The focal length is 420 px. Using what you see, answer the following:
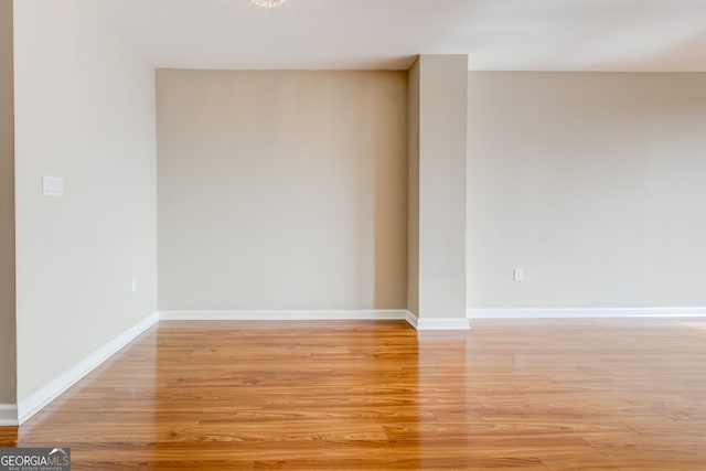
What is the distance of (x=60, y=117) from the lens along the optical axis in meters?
2.43

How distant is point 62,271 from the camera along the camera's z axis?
8.01 ft

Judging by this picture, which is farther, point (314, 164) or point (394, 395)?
point (314, 164)

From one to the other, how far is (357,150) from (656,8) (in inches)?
99.2

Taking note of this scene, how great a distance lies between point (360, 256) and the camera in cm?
423

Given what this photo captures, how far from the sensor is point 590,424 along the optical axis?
2.05 metres

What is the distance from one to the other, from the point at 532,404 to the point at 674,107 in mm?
3767

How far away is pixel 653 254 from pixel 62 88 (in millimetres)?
5187

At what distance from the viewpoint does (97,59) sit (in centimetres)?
294

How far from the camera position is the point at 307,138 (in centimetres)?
419

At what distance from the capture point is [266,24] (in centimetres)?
316

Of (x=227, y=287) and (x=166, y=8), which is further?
(x=227, y=287)

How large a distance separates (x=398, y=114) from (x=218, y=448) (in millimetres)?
3346

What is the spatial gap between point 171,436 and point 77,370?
1.11 metres

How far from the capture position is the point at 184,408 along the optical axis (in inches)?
86.9

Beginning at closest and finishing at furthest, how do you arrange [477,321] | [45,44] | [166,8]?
[45,44] → [166,8] → [477,321]

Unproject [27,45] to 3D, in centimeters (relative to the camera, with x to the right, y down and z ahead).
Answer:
(-162, -94, 211)

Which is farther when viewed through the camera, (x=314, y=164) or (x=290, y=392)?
(x=314, y=164)

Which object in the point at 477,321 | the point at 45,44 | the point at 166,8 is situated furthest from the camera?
the point at 477,321

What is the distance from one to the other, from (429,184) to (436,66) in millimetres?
1052

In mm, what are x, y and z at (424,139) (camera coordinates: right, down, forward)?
(639, -862, 3811)

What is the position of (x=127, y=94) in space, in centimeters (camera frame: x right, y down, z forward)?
(-186, -116, 349)

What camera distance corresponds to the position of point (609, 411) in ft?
7.17
